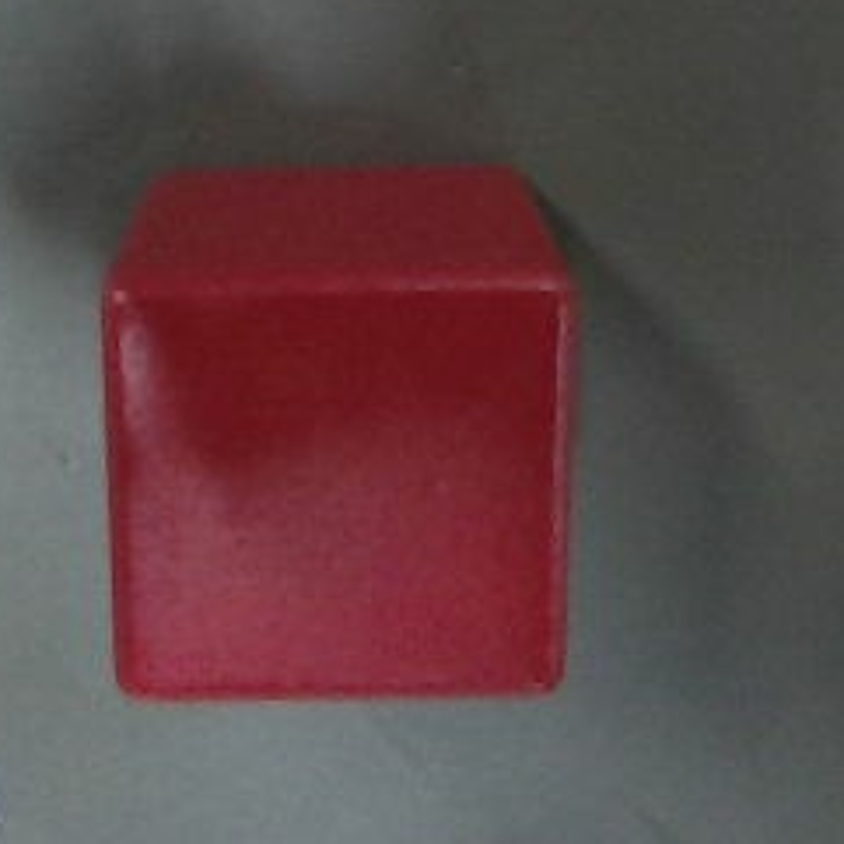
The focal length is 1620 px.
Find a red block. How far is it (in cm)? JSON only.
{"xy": [337, 348], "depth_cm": 16.5}
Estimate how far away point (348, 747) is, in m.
0.233
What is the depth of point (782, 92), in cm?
21.0
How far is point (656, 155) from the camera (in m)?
0.212
